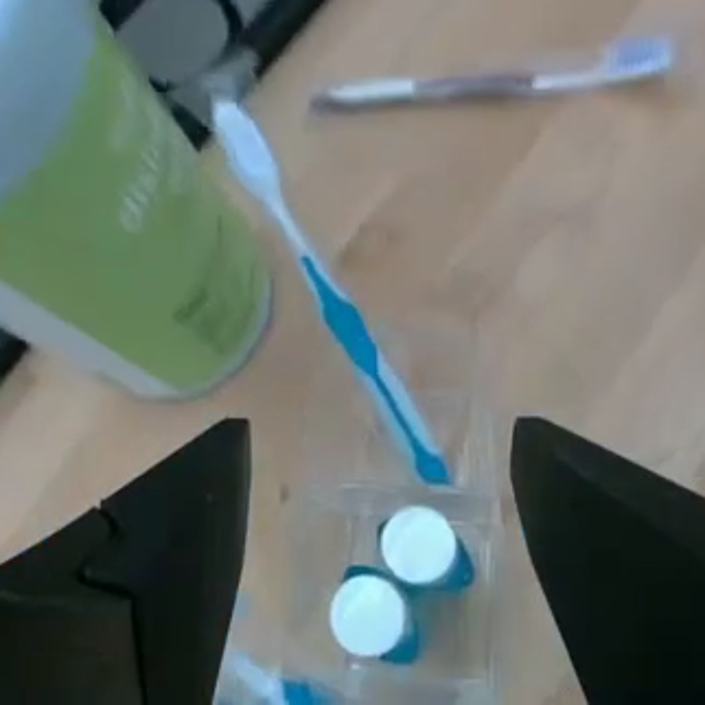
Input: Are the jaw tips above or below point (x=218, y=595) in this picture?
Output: The jaw tips appear above point (x=218, y=595) in the picture.
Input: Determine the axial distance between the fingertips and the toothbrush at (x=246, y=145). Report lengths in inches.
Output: The along-axis distance from the fingertips to the toothbrush at (x=246, y=145) works out to 5 inches.
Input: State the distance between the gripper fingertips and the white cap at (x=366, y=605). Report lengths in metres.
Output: The distance separating the white cap at (x=366, y=605) from the fingertips is 0.12 metres.
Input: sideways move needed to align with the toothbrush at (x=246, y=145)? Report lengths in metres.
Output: The lateral offset of the toothbrush at (x=246, y=145) from the gripper fingertips is 0.03 metres left.
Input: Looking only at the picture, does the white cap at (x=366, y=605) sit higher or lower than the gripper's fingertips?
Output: In the picture, the white cap at (x=366, y=605) appears lower than the gripper's fingertips.
